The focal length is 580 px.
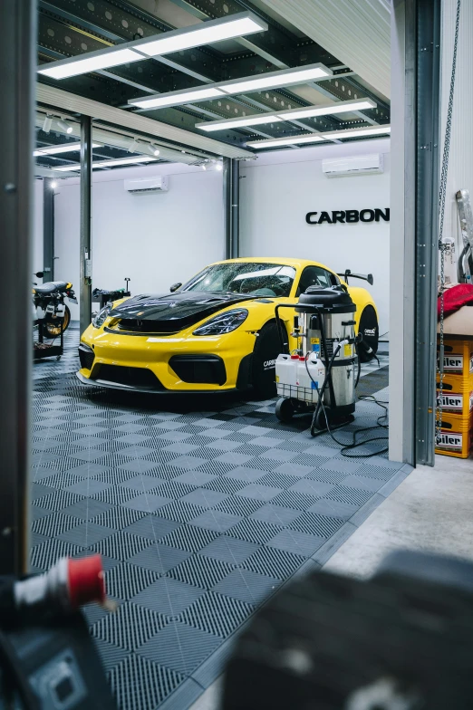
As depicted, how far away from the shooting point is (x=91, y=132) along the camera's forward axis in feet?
28.2

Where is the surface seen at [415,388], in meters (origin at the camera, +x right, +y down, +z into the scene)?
(1.05, 0.19, 3.40)

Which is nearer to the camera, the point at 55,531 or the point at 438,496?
the point at 55,531

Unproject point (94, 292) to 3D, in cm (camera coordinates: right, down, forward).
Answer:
(-265, -116, 1082)

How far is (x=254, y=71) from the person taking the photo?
276 inches

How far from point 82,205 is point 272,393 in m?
5.02

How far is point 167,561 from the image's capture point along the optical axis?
7.16 feet

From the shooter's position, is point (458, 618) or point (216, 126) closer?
point (458, 618)

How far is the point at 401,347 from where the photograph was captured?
338 cm

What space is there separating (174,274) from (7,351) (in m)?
11.5

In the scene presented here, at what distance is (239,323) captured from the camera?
15.1 ft

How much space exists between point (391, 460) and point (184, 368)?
5.73ft

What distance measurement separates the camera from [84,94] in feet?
25.0

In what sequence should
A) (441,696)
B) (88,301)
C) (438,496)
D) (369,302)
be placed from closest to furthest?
1. (441,696)
2. (438,496)
3. (369,302)
4. (88,301)

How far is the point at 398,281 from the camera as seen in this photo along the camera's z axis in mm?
3398

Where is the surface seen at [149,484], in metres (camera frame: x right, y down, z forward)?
(-0.45, 0.67, 3.00)

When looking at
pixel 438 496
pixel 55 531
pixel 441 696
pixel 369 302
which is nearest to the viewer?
pixel 441 696

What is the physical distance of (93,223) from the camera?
43.8ft

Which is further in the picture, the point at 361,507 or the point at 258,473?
the point at 258,473

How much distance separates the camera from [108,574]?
2.08 m

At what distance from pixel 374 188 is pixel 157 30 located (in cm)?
501

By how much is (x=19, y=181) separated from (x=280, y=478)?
2441 mm

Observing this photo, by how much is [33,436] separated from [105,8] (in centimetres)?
438
